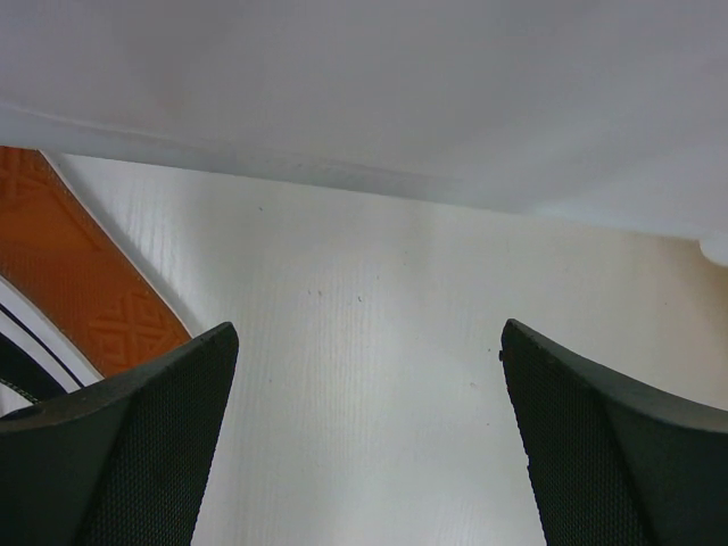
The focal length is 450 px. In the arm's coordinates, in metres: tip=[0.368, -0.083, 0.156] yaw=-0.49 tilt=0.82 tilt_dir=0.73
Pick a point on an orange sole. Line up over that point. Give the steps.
Orange sole: pixel (59, 258)
Going straight down, the gripper lands at: (288, 278)
Offset right in the picture: about -0.115 m
Offset up in the picture: about 0.019 m
Picture right, in the arm's axes = (cos(yaw), sin(yaw)) = (cos(-0.49), sin(-0.49)) = (0.882, -0.471)
Picture up, in the arm's axes = (-sin(yaw), cos(yaw)) = (0.471, 0.882)
Move = offset right * picture right + offset up * picture up = -0.115 * (0.882, -0.471) + 0.019 * (0.471, 0.882) = (-0.092, 0.071) m
Goal = tip + move = (0.368, -0.083) + (-0.092, 0.071) = (0.276, -0.012) m
Distance to move = sqrt((-0.092)^2 + 0.071^2) = 0.116 m
Lined up before moving (within 0.02 m)? 0.116 >= 0.02, so no
